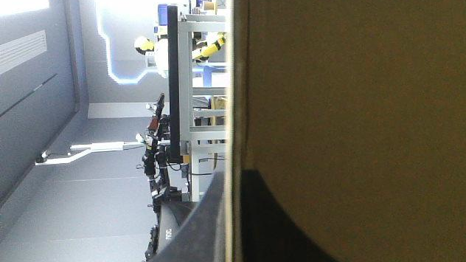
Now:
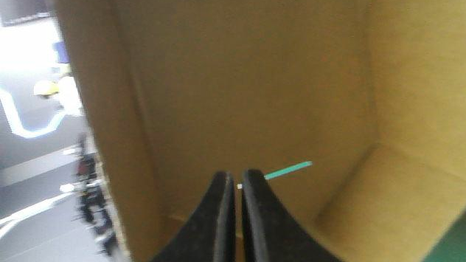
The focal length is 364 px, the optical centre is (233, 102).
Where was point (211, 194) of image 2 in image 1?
on the gripper
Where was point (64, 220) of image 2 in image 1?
[127, 164]
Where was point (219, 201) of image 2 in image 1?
on the gripper
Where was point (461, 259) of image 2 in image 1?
out of view
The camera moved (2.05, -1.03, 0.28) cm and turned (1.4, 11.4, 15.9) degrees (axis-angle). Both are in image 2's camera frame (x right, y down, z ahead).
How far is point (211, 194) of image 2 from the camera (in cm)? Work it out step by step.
Same point in image 1: it moves with the camera, so can't triangulate
Estimated depth ≈ 9.9 cm
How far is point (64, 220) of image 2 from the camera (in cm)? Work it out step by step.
Same point in image 1: (127, 164)
Lens distortion: small
Without the rotation = (127, 164) rotated by (-1.4, -11.4, -15.9) degrees = (68, 218)
Disparity in x = 68 − 64 = 4 px, too small to triangulate
Estimated depth ≈ 308.6 cm
